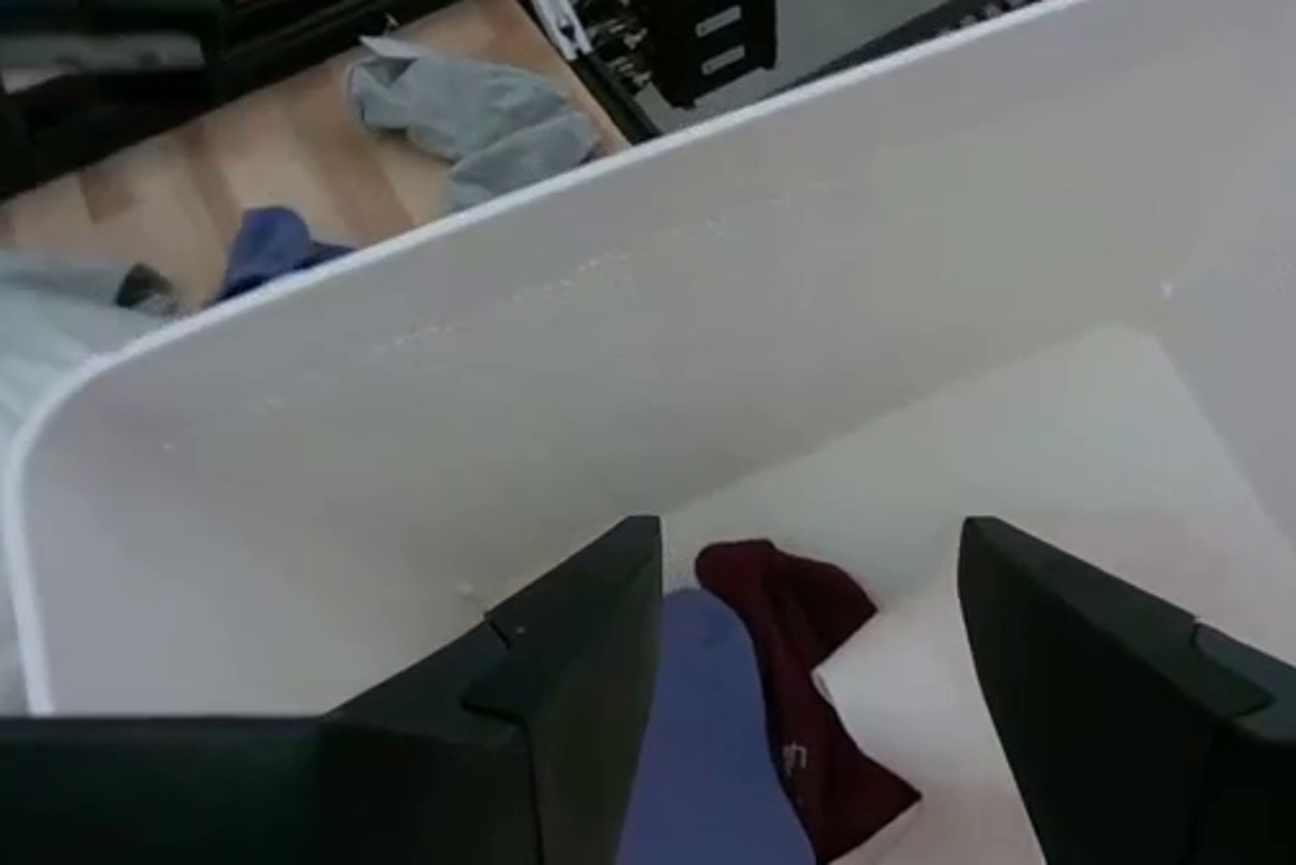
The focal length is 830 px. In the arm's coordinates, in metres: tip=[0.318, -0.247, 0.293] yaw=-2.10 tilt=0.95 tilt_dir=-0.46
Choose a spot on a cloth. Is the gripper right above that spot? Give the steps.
Cloth: at (804, 607)
Spot straight below the gripper: (830, 807)
Gap right in the image ≈ -0.006 m
Gap up in the image ≈ 0.071 m
Image right, in the arm's axes = (cos(yaw), sin(yaw)) = (cos(-2.10), sin(-2.10)) = (-0.505, -0.863)
Image up, in the arm's axes = (-sin(yaw), cos(yaw)) = (0.863, -0.505)
Move = gap right × image right + gap up × image up = -0.006 × (-0.505, -0.863) + 0.071 × (0.863, -0.505) = (0.064, -0.031) m
Target = tip + move = (0.318, -0.247) + (0.064, -0.031) = (0.382, -0.278) m
Length of the move = √(0.064² + (-0.031)²) = 0.071 m
Lined up (within 0.02 m)? 0.071 ≥ 0.02, so no
